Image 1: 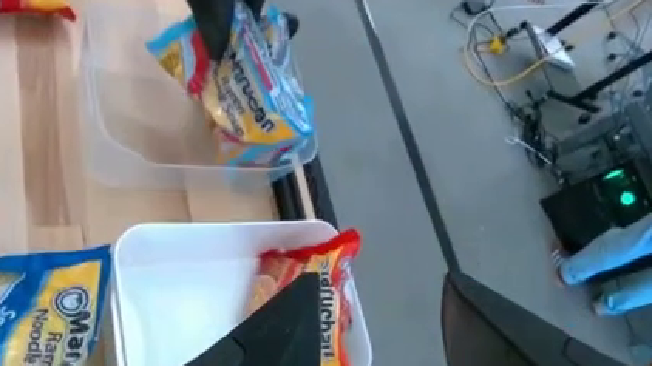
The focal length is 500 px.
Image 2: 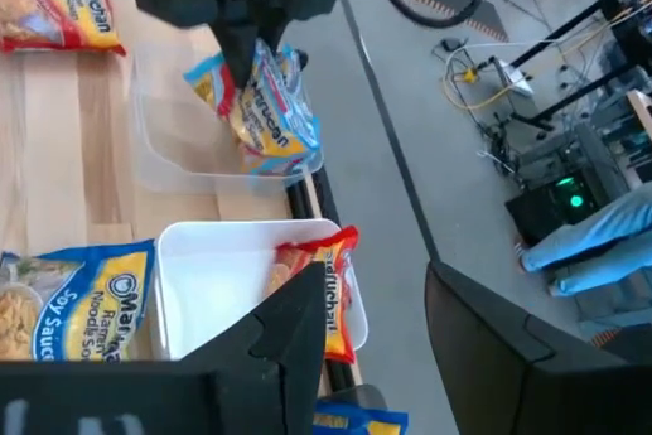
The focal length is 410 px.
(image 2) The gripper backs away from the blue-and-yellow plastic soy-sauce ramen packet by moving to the right.
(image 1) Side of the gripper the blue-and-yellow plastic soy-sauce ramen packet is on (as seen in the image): left
